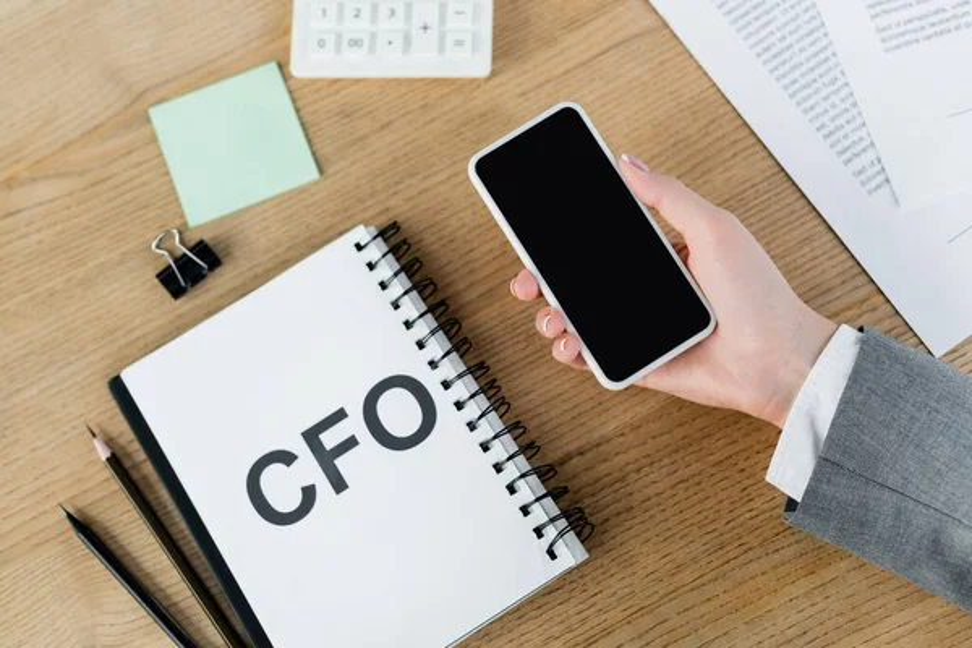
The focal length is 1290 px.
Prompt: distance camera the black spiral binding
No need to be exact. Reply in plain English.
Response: 70 centimeters or so.

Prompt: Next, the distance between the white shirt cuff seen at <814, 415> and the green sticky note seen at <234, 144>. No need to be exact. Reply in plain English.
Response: About 35 centimeters, straight-line.

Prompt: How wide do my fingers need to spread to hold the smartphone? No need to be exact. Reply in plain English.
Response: Roughly 7 centimeters.

